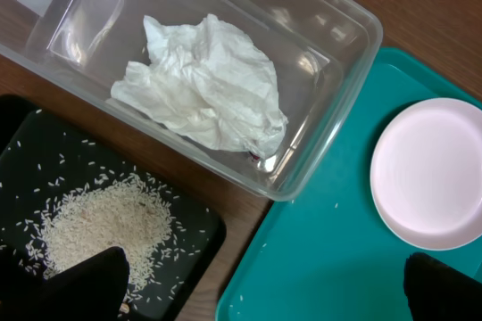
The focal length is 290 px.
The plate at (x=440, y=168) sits 14 in from the gripper's fingertips.
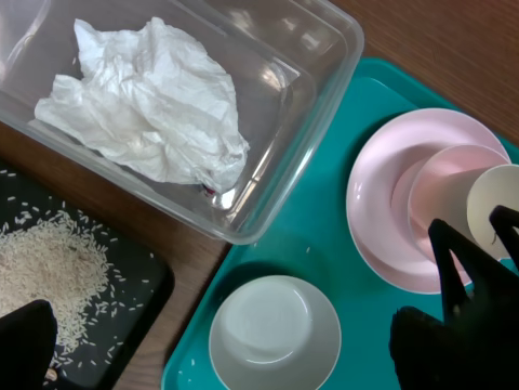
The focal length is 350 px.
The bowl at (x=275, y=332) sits 11 in from the gripper's fingertips.
